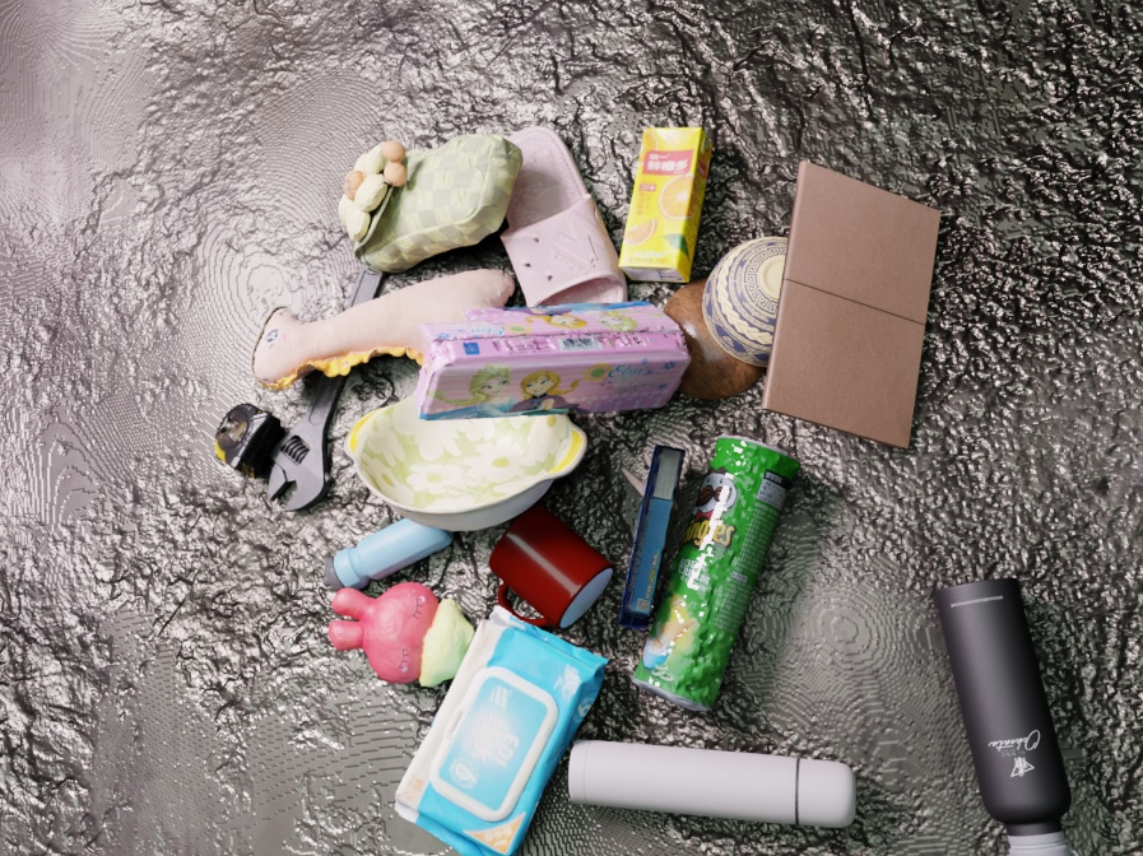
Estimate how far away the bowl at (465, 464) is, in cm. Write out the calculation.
Edges: (347, 438), (579, 464)
Real size ≈ 20.6 cm
Apparent size = √((579 - 347)² + (464 - 438)²) = 233 px
Focal length ≈ 1170 px
Depth = focal length · real size / apparent size = 1170 · 20.6 / 233 = 103.4 cm
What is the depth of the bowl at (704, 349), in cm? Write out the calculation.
Edges: (673, 293), (739, 393)
Real size ≈ 10.6 cm
Apparent size = √((739 - 673)² + (393 - 293)²) = 120 px
Depth = focal length · real size / apparent size = 1170 · 10.6 / 120 = 103.3 cm
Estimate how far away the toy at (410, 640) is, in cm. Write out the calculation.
Edges: (327, 632), (474, 632)
Real size ≈ 13.2 cm
Apparent size = 474 - 327 = 147 px
Depth = focal length · real size / apparent size = 1170 · 13.2 / 147 = 105.1 cm
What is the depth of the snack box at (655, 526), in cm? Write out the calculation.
Edges: (669, 446), (632, 629)
Real size ≈ 15.5 cm
Apparent size = √((669 - 632)² + (629 - 446)²) = 187 px
Depth = focal length · real size / apparent size = 1170 · 15.5 / 187 = 97.0 cm
